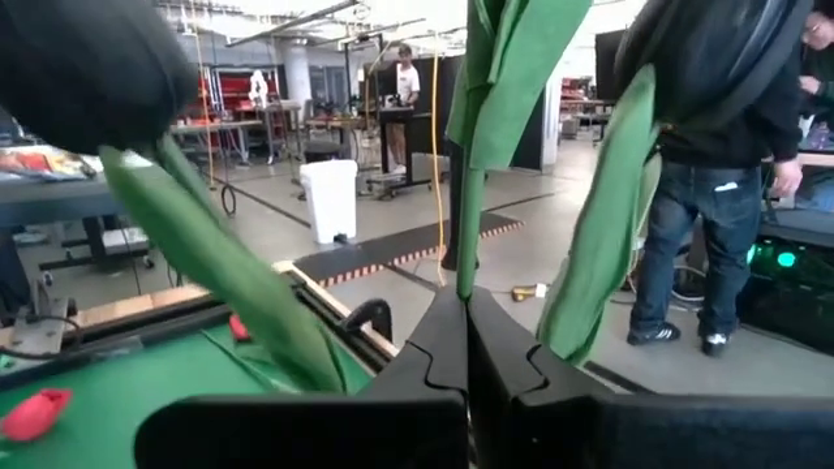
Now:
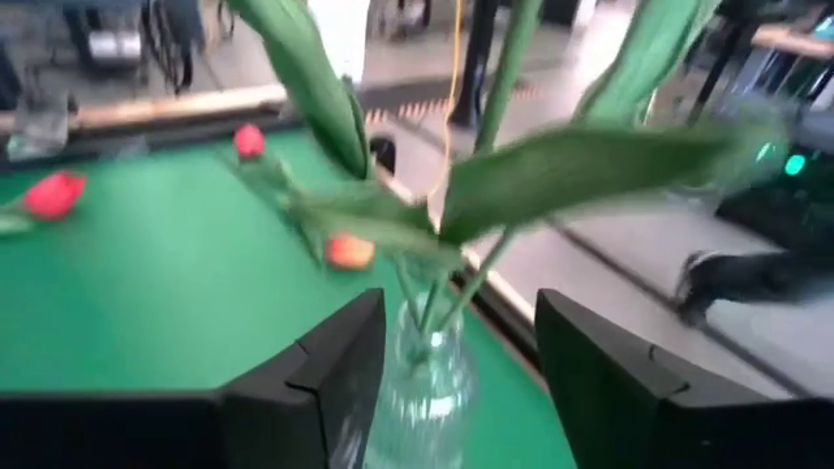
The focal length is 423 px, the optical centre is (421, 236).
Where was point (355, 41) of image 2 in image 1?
[346, 205]
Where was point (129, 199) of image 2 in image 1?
[117, 403]
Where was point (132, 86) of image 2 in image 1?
[136, 273]
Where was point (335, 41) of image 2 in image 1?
[328, 207]
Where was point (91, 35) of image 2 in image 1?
[104, 235]
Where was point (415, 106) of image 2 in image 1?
[408, 257]
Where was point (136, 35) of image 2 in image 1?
[142, 231]
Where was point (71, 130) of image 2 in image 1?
[65, 338]
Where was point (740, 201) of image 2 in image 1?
[748, 301]
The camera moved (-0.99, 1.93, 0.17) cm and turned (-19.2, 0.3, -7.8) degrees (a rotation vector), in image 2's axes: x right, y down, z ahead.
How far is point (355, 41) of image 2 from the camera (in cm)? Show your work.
In image 1: (346, 205)
Lens distortion: small
With the camera's turn undone = (346, 205) rotated by (19.2, -0.3, 7.8) degrees = (352, 42)
Disparity in x = 352 - 355 = -3 px, too small to triangulate
Depth by eye ≈ 323.5 cm
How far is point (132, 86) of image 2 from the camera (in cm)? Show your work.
In image 1: (136, 273)
Lens distortion: small
With the camera's turn undone = (136, 273) rotated by (19.2, -0.3, 7.8) degrees = (128, 87)
Disparity in x = 128 - 132 = -4 px, too small to triangulate
Depth by eye ≈ 276.5 cm
